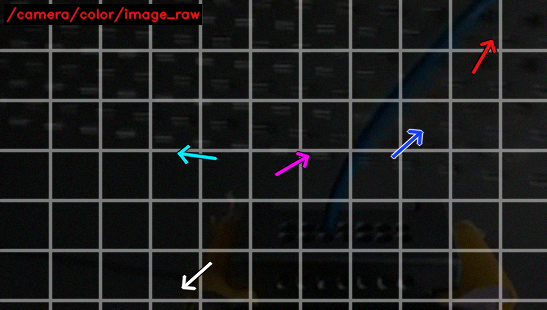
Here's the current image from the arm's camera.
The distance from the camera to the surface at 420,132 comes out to 0.285 meters.
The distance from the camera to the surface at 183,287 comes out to 0.325 meters.
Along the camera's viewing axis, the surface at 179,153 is 0.320 meters out.
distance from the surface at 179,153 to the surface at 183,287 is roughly 0.068 meters
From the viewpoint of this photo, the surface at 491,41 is 0.273 meters away.
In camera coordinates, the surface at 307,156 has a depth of 0.301 meters.
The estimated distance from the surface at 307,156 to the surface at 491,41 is 0.100 meters.
